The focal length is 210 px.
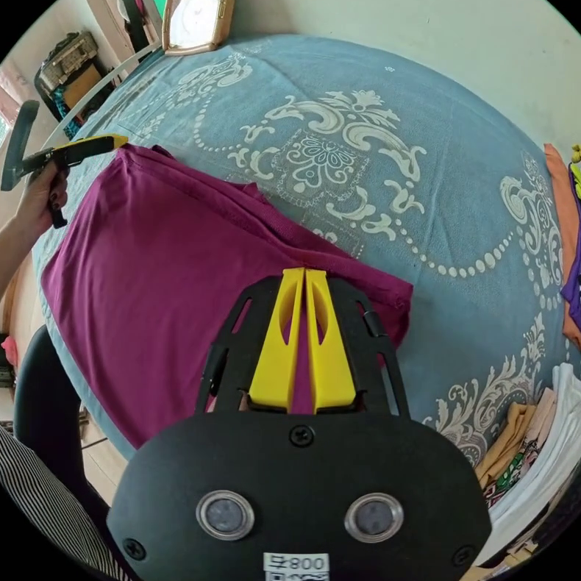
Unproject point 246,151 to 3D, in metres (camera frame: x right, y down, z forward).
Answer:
(-0.070, -0.206, 0.261)

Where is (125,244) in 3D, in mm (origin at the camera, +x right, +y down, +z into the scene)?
(-249, -64, 248)

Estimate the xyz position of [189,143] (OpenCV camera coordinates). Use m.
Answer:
(-0.183, -0.252, 0.280)

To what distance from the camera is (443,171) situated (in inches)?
8.63

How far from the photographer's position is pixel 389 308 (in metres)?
0.184

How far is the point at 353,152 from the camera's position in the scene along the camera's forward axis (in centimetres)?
24.1

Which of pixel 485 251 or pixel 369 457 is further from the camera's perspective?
pixel 485 251

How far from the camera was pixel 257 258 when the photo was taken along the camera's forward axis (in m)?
0.217

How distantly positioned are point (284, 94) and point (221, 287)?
1.209 feet

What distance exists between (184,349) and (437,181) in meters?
0.396

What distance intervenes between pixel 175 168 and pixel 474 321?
456 millimetres

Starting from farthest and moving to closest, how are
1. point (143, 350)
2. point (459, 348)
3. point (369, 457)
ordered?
point (143, 350) → point (459, 348) → point (369, 457)

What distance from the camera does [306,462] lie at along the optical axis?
42mm

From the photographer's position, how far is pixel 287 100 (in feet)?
0.891

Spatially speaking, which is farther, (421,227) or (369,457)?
(421,227)

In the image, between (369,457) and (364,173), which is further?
(364,173)

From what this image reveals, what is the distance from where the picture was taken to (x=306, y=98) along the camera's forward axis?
0.267 meters

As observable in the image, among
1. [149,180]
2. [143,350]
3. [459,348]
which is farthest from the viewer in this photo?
[149,180]

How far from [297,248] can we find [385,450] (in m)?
0.183

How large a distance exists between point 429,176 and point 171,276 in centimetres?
37.1

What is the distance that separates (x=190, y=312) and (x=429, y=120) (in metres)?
0.485

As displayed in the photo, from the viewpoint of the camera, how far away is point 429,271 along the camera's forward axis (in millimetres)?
202

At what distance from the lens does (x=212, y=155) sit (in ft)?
0.876
